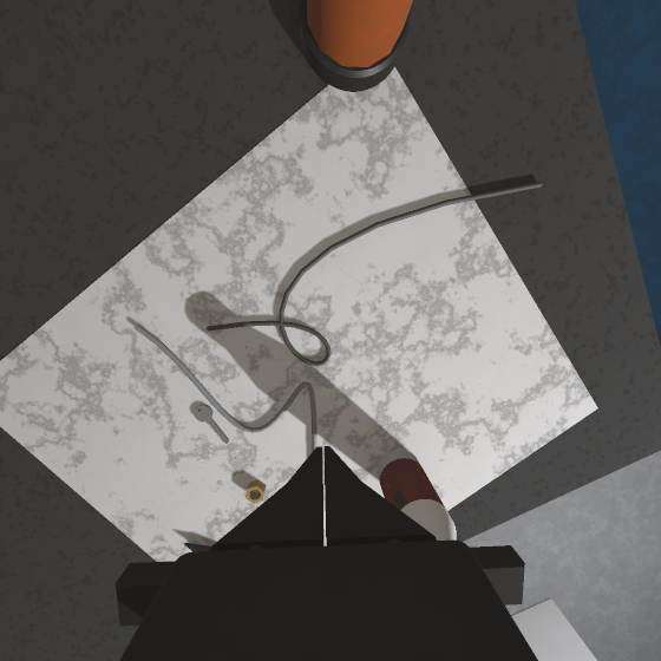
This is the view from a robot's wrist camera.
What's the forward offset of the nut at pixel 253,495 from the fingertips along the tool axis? Around 0.169 m forward.
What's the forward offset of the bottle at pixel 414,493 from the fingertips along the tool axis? Around 0.108 m forward.
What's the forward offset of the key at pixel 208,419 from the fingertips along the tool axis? Around 0.162 m forward.
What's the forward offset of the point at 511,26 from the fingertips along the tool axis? Around 0.142 m forward.
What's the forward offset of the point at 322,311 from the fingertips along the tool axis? Around 0.158 m forward.
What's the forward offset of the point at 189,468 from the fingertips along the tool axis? Around 0.169 m forward.
